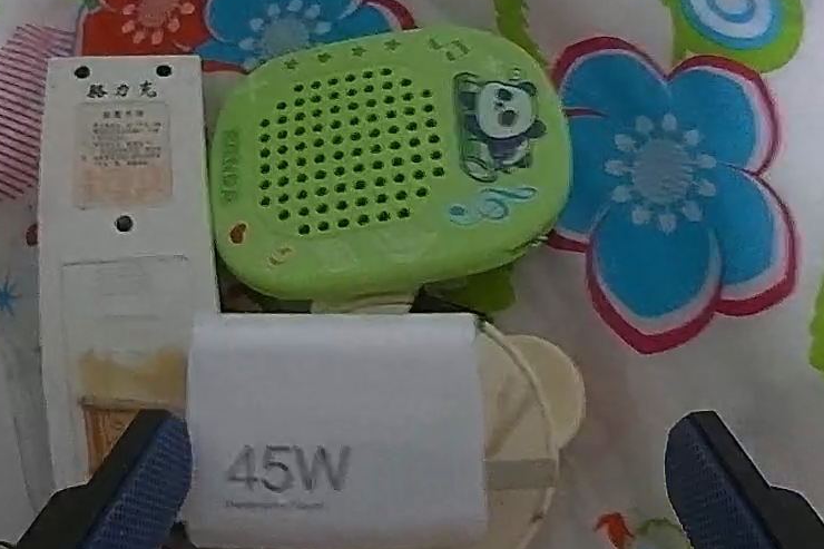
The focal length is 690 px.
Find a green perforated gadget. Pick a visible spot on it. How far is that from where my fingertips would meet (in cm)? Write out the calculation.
Where the fingertips would meet: pixel (432, 424), depth: about 12.9 cm
Green perforated gadget: pixel (404, 159), depth: about 16.7 cm
Ahead = object depth - fingertip depth = 16.7 - 12.9 = 3.8 cm
Right of the fingertips: about -0.6 cm
Down from the fingertips: about -5.5 cm
Total distance = sqrt(ahead^2 + right^2 + down^2) = sqrt(3.8^2 + (-0.6)^2 + (-5.5)^2) = 6.7 cm
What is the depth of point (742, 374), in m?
0.157
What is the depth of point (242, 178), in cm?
16.9
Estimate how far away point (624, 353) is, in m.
0.161
